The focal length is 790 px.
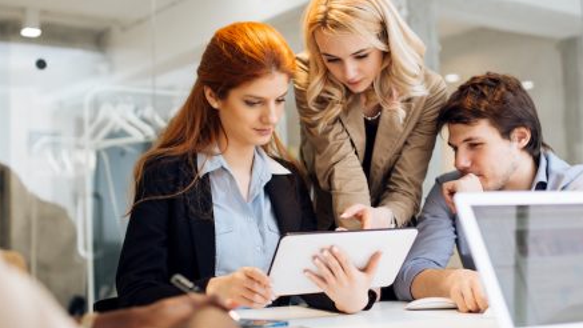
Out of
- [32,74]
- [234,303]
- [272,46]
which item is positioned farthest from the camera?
[32,74]

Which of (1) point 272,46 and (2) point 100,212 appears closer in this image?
(1) point 272,46

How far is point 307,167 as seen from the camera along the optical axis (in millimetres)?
2375

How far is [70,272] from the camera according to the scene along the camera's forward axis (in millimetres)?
3090

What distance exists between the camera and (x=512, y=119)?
2144 mm

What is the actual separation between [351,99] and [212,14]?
129 centimetres

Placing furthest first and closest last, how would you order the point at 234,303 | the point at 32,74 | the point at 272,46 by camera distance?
the point at 32,74
the point at 272,46
the point at 234,303

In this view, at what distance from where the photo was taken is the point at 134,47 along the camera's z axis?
130 inches

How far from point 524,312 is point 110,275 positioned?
7.75ft

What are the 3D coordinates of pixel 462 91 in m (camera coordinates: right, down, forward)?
(0.48, -0.21, 2.22)

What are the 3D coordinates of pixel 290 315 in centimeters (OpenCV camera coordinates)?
(0, 32, 169)

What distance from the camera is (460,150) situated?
7.12ft

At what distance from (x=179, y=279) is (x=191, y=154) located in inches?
35.3

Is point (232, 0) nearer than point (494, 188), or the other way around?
point (494, 188)

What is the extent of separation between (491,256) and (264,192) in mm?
1042

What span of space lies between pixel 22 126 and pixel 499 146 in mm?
1829

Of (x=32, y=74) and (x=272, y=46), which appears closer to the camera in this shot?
(x=272, y=46)

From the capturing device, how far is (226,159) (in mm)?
2073

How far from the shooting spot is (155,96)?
3343 mm

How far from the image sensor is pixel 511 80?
2.25m

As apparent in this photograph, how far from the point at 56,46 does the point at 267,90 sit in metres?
1.45

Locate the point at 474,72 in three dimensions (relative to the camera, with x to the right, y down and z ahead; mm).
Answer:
(846, -423, 3639)

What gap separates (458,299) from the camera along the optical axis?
158 cm
